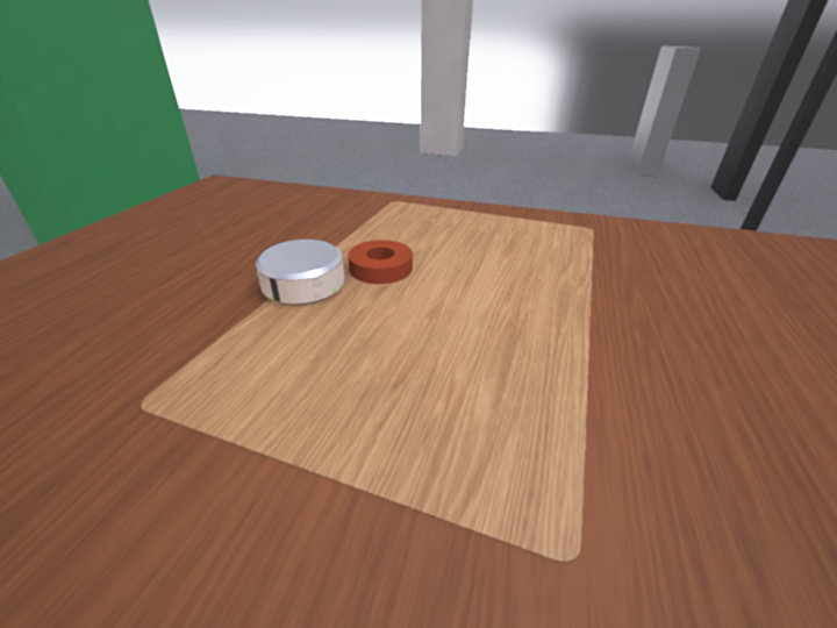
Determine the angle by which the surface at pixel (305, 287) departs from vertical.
0 deg
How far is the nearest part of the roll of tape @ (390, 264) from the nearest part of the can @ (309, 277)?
0.4 in
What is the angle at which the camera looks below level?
34 deg
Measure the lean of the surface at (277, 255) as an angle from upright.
90 deg
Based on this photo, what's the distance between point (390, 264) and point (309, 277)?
3.5 in
